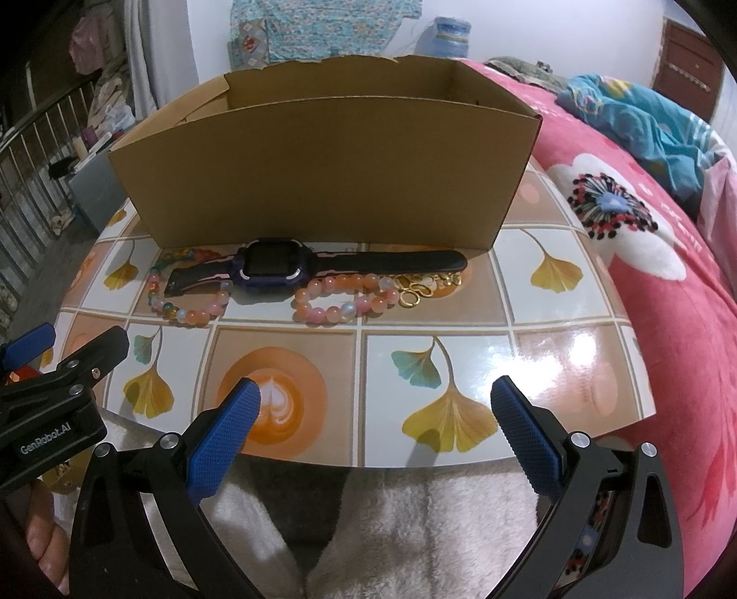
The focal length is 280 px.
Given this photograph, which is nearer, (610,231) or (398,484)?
(398,484)

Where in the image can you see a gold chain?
(422, 287)

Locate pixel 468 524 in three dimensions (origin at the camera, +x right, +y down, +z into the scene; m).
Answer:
(0.049, 0.119, 0.112)

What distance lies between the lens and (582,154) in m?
0.28

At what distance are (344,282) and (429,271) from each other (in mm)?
57

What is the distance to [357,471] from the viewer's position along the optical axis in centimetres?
12.9

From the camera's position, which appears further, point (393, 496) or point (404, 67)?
point (404, 67)

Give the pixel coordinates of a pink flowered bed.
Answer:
(645, 240)

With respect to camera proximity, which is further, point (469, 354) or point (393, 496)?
point (469, 354)

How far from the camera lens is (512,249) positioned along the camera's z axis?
0.20 metres

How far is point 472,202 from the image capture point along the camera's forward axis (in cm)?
16.7

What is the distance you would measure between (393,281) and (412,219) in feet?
0.15

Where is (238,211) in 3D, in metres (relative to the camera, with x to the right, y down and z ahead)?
(-0.099, -0.065, 0.178)

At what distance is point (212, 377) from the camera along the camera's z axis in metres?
0.15

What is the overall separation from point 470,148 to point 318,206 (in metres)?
0.10

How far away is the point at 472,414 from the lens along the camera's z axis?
139 millimetres

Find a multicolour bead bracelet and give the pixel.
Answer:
(184, 314)

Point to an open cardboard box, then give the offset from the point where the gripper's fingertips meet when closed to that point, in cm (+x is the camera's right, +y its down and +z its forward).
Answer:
(322, 161), offset (-3.3, -11.8, 1.7)

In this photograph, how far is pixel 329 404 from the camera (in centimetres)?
14.2

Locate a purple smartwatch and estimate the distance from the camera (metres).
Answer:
(272,267), 0.171 metres

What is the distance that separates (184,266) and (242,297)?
73 millimetres

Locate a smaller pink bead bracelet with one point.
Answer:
(341, 303)

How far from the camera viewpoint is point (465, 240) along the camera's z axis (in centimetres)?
19.8
